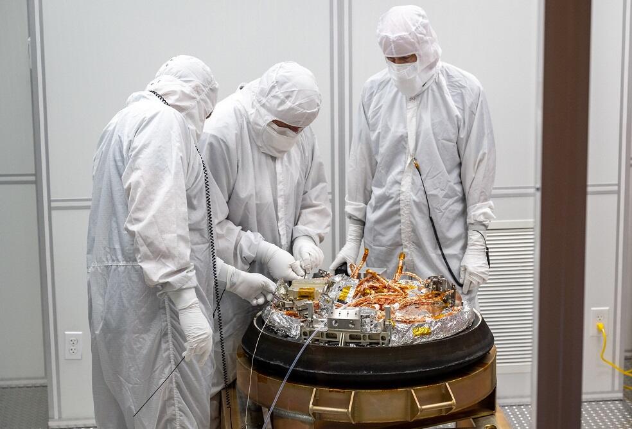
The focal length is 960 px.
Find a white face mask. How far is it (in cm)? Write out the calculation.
Position in the image: (411, 76)
Edge pixels: (388, 74), (432, 77)
Apparent size = √((432 − 388)² + (77 − 74)²) = 44 px
Physical size ≈ 16.9 cm
Distance = focal length × physical size / apparent size = 960 × 16.9 / 44 = 368.7 cm
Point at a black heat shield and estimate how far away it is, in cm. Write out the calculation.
Position in the image: (367, 358)
Edge pixels: (253, 362), (490, 349)
Apparent size = √((490 − 253)² + (362 − 349)²) = 237 px
Physical size ≈ 67.4 cm
Distance = focal length × physical size / apparent size = 960 × 67.4 / 237 = 273.0 cm
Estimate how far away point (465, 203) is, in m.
3.768
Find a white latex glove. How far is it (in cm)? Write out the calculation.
Position in the image: (193, 325)
Edge pixels: (182, 289), (203, 363)
Apparent size = √((203 − 182)² + (363 − 289)²) = 77 px
Physical size ≈ 23.6 cm
Distance = focal length × physical size / apparent size = 960 × 23.6 / 77 = 294.2 cm
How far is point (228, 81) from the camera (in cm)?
429.7
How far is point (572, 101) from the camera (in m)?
1.667
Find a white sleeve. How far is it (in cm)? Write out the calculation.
Position in the image: (160, 201)
Edge pixels: (156, 115), (165, 291)
Apparent size = √((165 − 156)² + (291 − 115)²) = 176 px
Physical size ≈ 52.4 cm
Distance = focal length × physical size / apparent size = 960 × 52.4 / 176 = 285.8 cm
